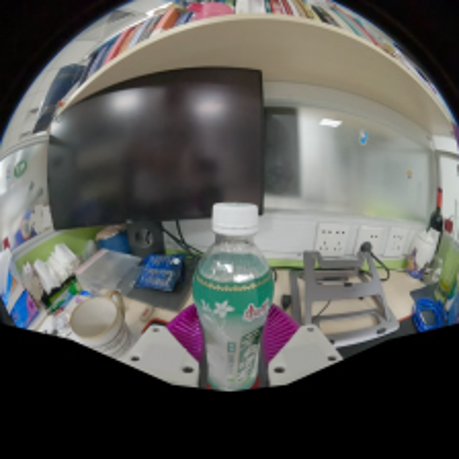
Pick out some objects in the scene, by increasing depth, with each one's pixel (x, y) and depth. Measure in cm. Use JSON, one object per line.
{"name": "white plastic bottle", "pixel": [232, 283], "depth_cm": 9.1}
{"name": "white ceramic mug", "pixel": [99, 322], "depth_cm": 19.6}
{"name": "black monitor", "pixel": [160, 146], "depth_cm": 29.2}
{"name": "grey metal laptop stand", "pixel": [326, 277], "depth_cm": 30.6}
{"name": "white power socket", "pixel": [369, 234], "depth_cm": 34.7}
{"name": "blue snack packet", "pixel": [158, 271], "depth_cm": 36.6}
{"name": "white power socket", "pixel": [330, 240], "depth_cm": 37.8}
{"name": "black speaker", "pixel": [146, 238], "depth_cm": 46.7}

